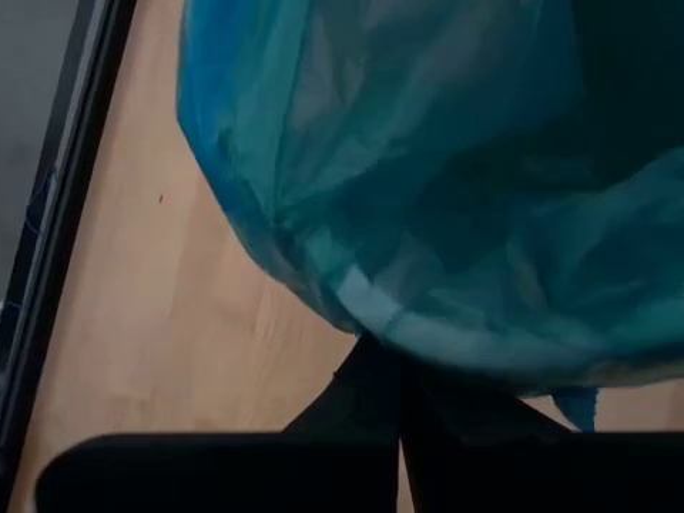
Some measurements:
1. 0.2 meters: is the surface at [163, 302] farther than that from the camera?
Yes.
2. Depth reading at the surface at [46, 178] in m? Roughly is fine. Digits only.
1.5
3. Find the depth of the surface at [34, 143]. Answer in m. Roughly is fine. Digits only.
1.5
